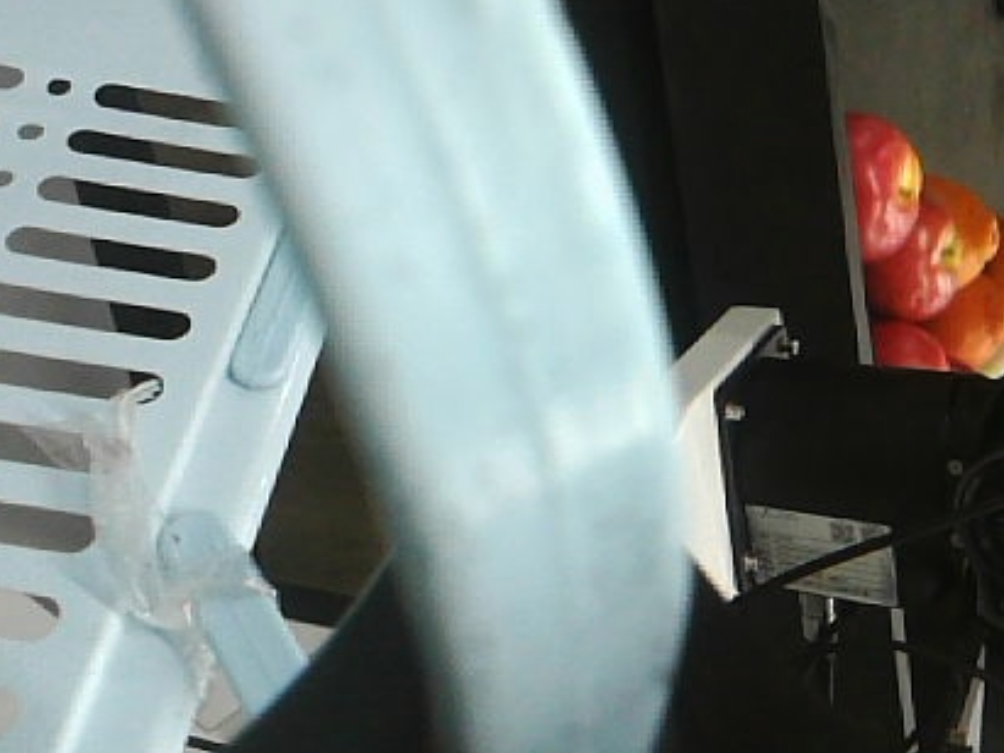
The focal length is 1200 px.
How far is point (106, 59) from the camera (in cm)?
30.8
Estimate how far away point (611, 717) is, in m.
0.077
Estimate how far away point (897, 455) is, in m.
0.525
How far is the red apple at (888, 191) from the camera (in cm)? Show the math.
Actual span ≈ 9.8 cm
Endpoints: (881, 117), (895, 251)
Span in the image = √((895 - 881)² + (251 - 117)²) = 135 px
Distance = focal length · actual span / span in the image = 1200 · 9.8 / 135 = 87.1 cm
